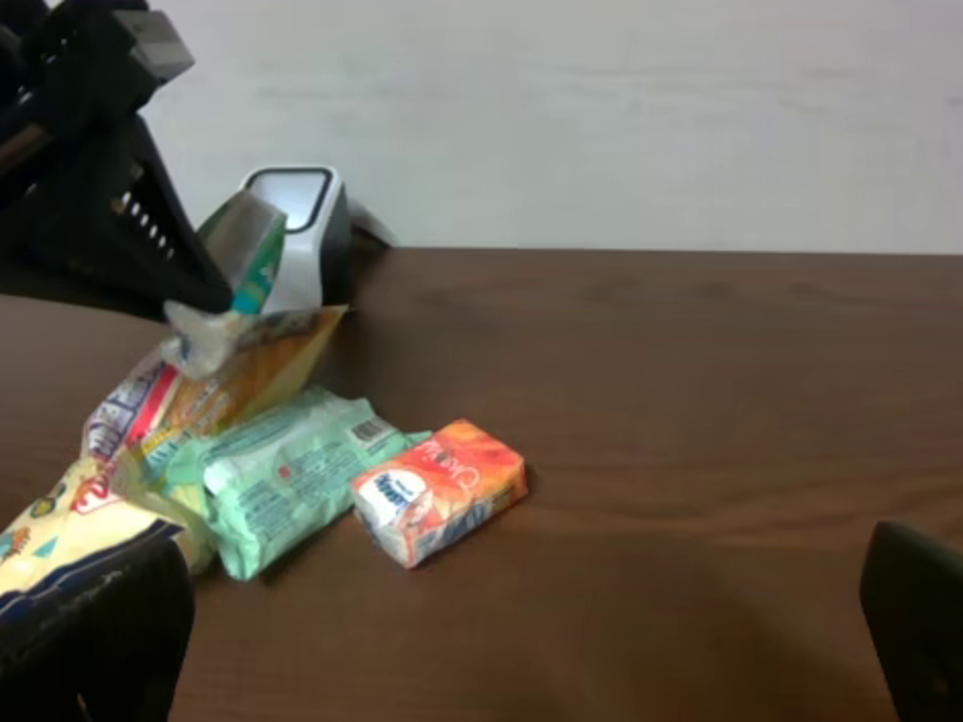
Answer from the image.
Along where the gripper points, the separation between its tips and the orange pack at (433, 490) is 17.4 cm.
From the viewpoint of this photo, the teal pack at (276, 470) is 30.7 cm away.
Relative to the gripper, the orange pack at (433, 490) is on the left.
